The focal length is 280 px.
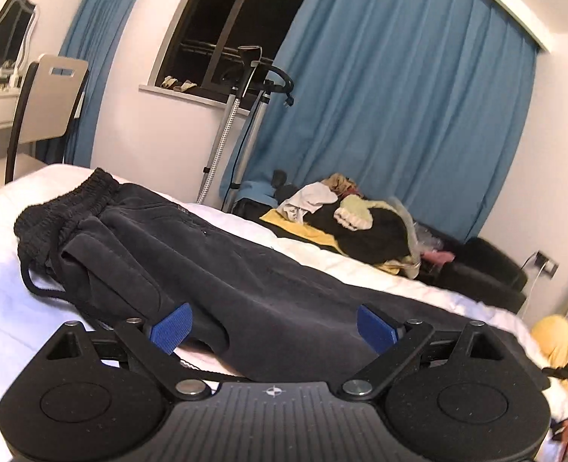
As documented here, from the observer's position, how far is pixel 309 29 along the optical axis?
122.5 centimetres

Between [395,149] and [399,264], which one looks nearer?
[399,264]

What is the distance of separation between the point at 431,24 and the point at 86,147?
2.271m

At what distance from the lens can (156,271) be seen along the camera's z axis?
29.3 centimetres

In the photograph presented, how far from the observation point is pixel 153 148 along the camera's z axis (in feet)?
4.927

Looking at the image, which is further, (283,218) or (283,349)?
(283,218)

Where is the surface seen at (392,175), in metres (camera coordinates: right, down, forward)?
(0.643, -0.329, 1.571)

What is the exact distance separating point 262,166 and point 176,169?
51.4 cm

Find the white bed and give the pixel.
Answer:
[10, 325]

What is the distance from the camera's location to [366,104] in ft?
4.691

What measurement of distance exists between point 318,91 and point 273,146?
0.397 meters

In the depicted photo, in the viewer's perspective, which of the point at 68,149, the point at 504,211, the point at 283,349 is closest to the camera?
the point at 283,349

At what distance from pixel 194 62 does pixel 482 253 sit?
2186 millimetres

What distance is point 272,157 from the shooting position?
59.67 inches

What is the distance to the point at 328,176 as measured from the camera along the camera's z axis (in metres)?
1.573

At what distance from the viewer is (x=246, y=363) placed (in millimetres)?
261

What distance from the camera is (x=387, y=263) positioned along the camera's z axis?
3.947ft

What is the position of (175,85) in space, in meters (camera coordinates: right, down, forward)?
(-0.640, -0.875, 1.454)
